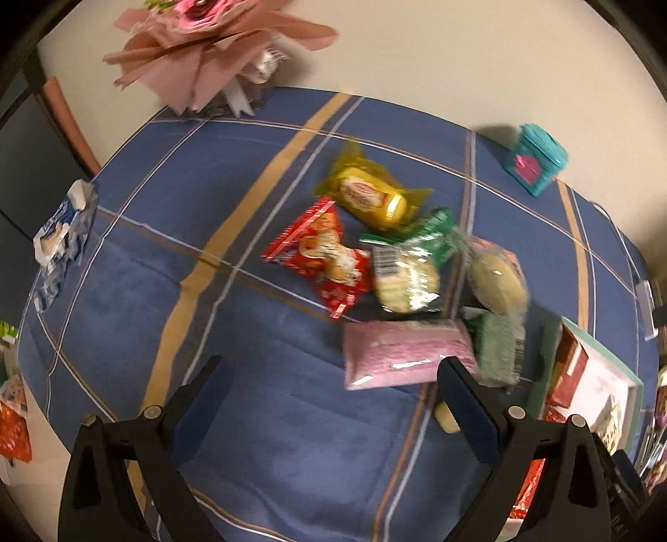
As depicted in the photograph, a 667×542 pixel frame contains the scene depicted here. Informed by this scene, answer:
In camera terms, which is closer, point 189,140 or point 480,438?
point 480,438

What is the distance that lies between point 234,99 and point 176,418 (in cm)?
39.7

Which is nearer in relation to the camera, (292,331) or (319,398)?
(319,398)

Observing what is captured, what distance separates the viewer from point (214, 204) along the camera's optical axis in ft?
0.844

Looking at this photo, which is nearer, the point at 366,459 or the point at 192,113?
the point at 366,459

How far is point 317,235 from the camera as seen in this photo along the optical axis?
194 millimetres

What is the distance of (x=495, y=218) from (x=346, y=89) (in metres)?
0.335

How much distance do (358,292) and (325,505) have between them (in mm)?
179

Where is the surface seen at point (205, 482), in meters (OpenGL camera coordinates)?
(-0.107, -0.165, -0.149)

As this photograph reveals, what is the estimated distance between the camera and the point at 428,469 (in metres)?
0.160

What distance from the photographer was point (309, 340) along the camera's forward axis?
0.203m

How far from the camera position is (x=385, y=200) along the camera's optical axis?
0.685ft

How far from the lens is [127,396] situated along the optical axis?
172 mm

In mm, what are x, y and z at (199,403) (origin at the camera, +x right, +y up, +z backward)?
(-46, -41, -74)

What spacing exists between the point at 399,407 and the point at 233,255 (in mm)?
199

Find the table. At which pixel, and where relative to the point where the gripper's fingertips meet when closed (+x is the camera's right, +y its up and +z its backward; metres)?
(259,438), offset (-0.057, -0.084, -0.039)

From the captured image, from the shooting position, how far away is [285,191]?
0.263 metres

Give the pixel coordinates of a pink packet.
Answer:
[400, 355]

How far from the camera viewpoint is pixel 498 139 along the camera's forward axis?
324 millimetres
